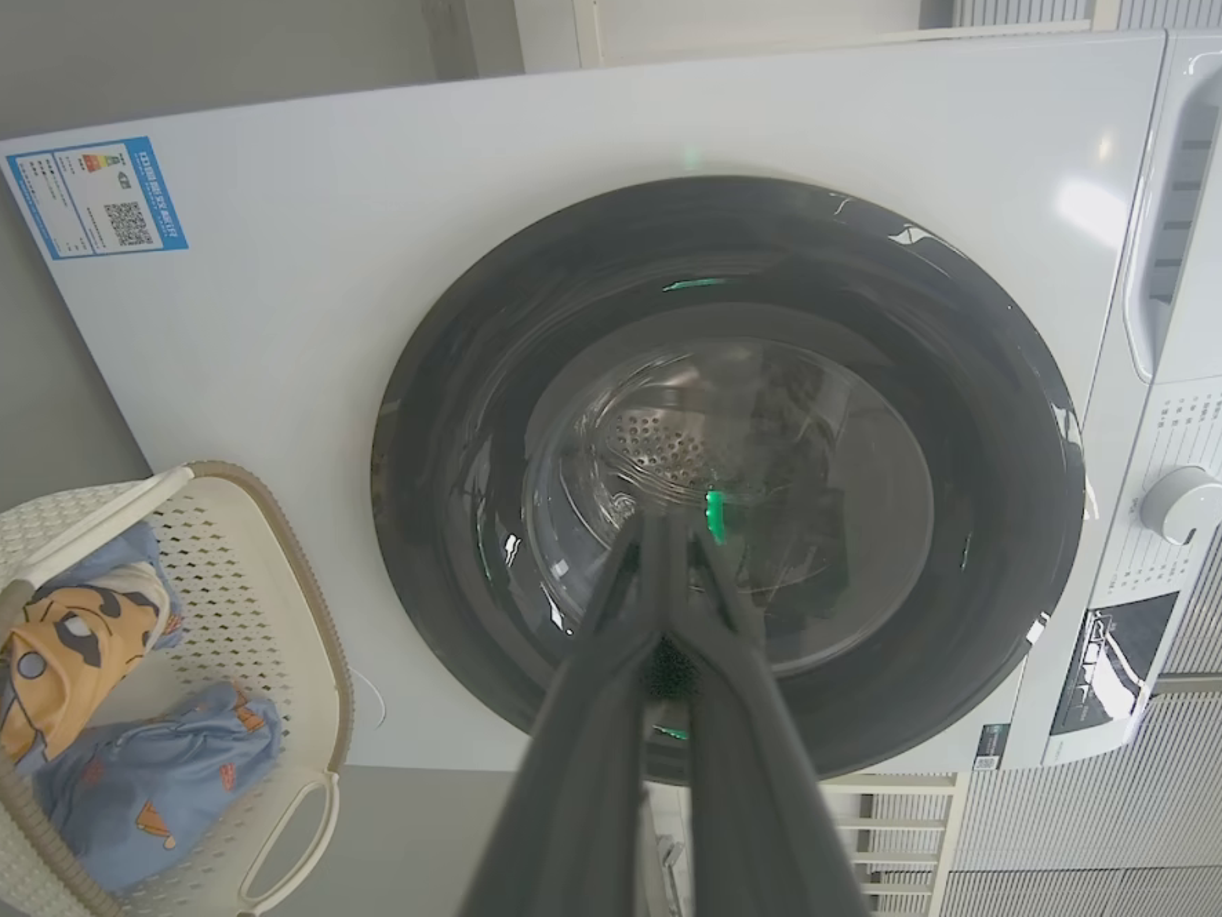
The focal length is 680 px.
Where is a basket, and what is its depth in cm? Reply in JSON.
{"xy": [237, 643], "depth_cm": 54.5}
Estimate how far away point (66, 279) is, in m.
0.438
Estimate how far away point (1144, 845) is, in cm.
211.4
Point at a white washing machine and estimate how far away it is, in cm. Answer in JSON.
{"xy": [851, 298], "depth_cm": 39.8}
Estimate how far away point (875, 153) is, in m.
0.377
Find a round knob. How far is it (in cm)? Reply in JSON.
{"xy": [1188, 498], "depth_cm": 46.2}
